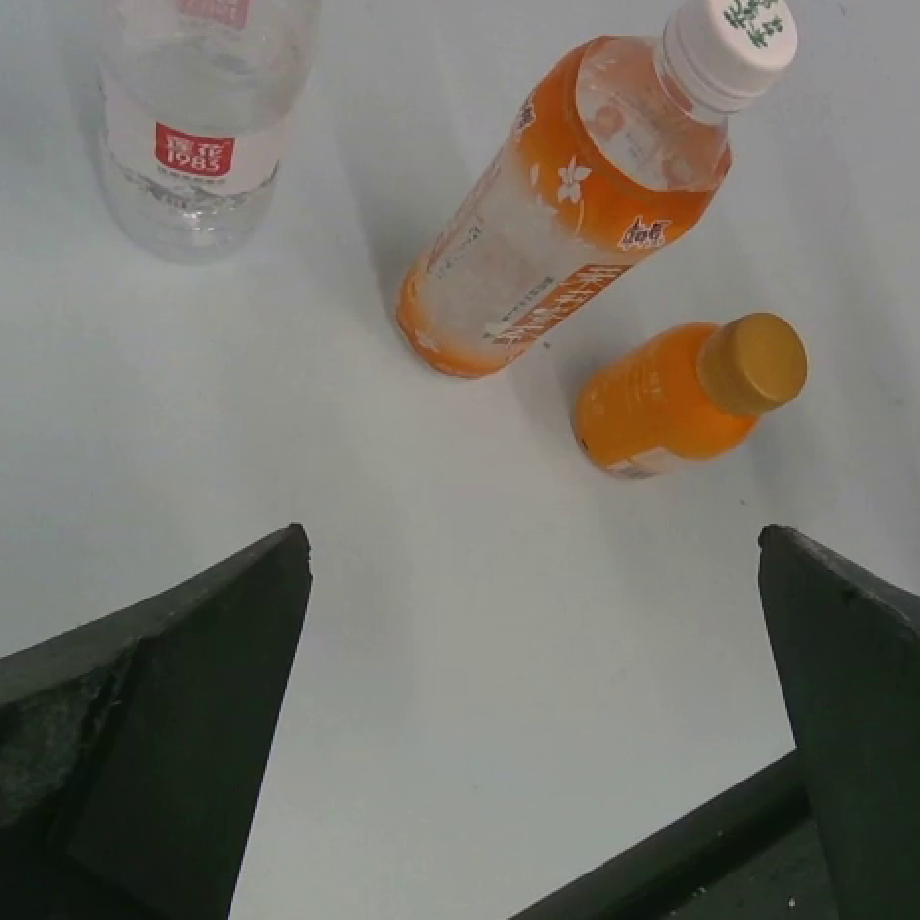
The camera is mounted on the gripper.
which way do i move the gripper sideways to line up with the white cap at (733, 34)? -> right
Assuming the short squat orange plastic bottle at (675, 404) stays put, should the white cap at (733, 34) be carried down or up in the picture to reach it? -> down
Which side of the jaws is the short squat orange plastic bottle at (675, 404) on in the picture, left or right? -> right
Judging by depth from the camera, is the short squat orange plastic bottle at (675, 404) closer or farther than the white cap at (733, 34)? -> farther
